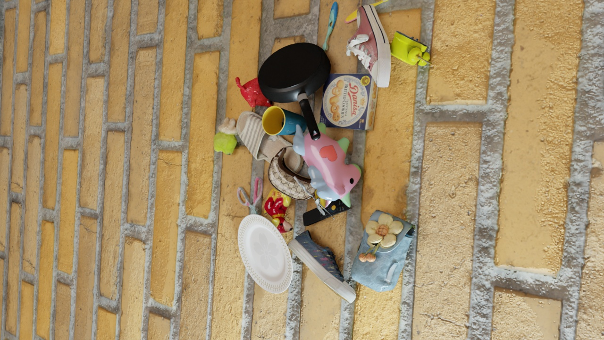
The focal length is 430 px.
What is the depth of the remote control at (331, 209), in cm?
118.0
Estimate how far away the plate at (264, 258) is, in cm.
126.6
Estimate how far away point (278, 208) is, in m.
1.22
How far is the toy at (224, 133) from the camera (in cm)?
137.6
